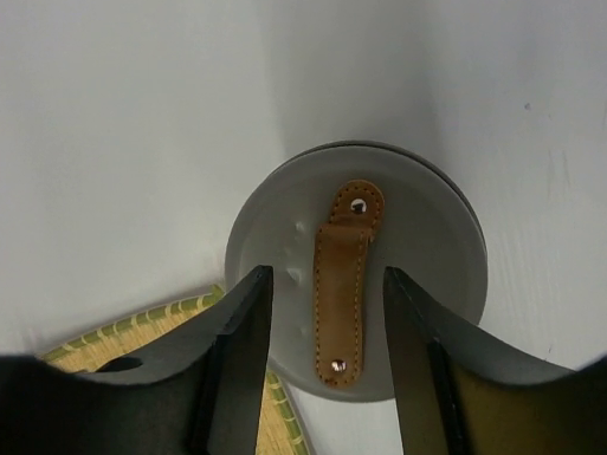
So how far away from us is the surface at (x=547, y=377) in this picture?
2.7 inches
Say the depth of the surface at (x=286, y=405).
14.7 inches
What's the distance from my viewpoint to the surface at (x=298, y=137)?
13.4 inches
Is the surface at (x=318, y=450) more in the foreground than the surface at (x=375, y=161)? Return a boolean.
false
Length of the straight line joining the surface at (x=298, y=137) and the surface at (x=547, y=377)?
11.4 inches
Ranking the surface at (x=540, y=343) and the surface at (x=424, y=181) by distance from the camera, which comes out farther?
the surface at (x=540, y=343)
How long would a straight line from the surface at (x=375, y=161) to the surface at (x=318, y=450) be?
12.0 inches
